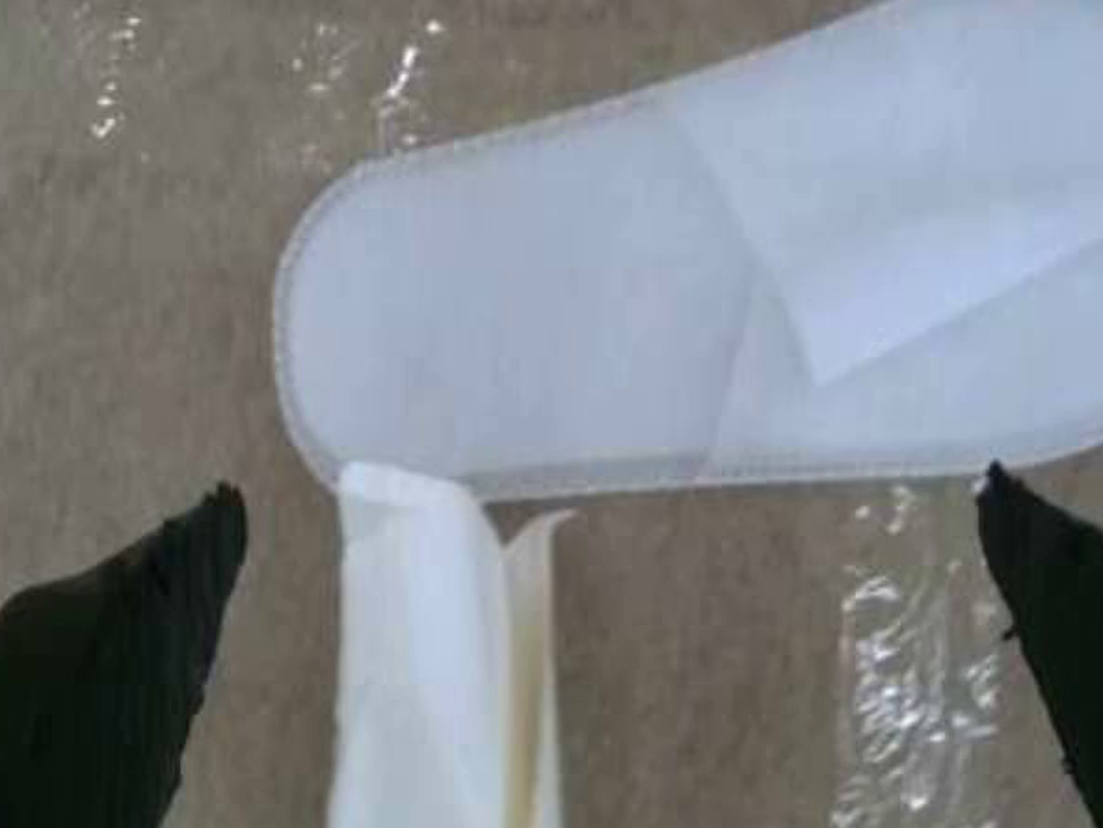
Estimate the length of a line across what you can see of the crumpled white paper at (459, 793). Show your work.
Physical size ≈ 5.5 cm
Edge pixels: (332, 785), (560, 800)
Size in pixels = √((560 - 332)² + (800 - 785)²) = 228 px
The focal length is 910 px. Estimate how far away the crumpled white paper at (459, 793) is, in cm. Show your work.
Depth = focal length × physical size / size in pixels = 910 × 5.5 / 228 = 22.0 cm
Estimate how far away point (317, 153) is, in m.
0.30
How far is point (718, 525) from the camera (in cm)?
26.0
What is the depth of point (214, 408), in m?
0.29
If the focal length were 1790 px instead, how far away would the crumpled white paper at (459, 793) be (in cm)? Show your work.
Depth = focal length × physical size / size in pixels = 1790 × 5.5 / 228 = 43.2 cm
